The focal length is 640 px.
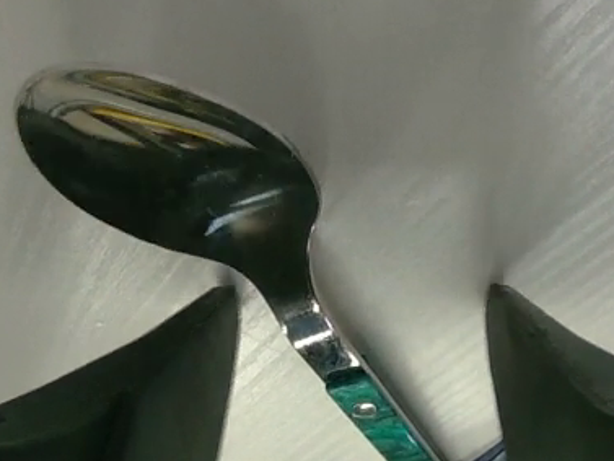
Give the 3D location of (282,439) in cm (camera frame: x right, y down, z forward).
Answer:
(-0.7, 6.3, 19.5)

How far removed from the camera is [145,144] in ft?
0.386

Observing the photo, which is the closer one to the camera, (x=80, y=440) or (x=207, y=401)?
(x=80, y=440)

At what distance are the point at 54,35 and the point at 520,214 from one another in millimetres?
94

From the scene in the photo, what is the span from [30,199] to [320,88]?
0.217 feet

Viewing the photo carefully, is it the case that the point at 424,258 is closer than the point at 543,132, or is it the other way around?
the point at 543,132

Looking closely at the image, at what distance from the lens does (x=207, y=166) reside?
0.120 meters

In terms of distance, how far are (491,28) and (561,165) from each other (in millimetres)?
33

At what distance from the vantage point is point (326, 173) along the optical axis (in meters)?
0.125

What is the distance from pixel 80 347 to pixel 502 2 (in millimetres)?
132

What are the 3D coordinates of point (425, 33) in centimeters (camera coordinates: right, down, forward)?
(2.0, -3.3, 10.4)

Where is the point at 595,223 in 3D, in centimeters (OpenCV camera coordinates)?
(6.1, -0.1, 12.9)

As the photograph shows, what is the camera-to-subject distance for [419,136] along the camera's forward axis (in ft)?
0.387

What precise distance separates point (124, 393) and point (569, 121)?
88 millimetres

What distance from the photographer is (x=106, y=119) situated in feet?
0.381

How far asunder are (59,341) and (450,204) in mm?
106

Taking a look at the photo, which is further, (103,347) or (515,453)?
(103,347)

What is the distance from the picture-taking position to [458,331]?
0.155m

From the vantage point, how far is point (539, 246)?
135mm

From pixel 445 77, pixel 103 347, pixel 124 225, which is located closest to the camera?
pixel 445 77

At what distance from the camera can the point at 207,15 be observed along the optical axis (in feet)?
0.344

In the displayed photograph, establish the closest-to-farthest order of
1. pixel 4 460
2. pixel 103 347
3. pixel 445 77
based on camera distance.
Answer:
pixel 4 460, pixel 445 77, pixel 103 347

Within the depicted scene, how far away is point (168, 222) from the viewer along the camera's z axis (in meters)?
0.128
